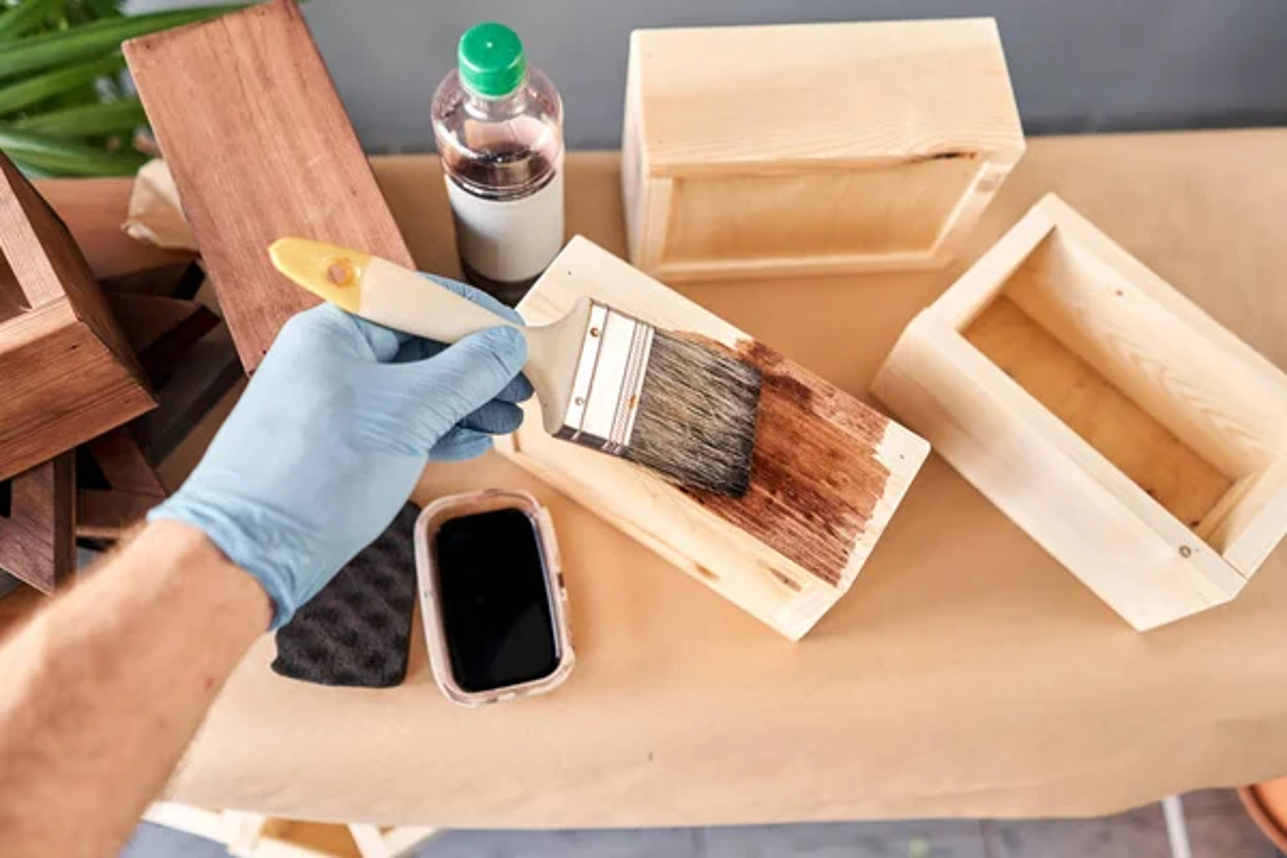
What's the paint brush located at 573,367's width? Width-wise, the paint brush located at 573,367 comes in at 0.061m.
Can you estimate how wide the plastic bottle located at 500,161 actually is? The breadth of the plastic bottle located at 500,161 is about 0.061m.
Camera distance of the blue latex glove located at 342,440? From where the picture was taken, the blue latex glove located at 342,440 is about 0.613m away.
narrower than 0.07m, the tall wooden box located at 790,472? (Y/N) N.
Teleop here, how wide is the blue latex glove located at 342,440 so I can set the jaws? The blue latex glove located at 342,440 measures 0.092m across.
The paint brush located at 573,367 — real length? The longest measurement of the paint brush located at 573,367 is around 0.241m.
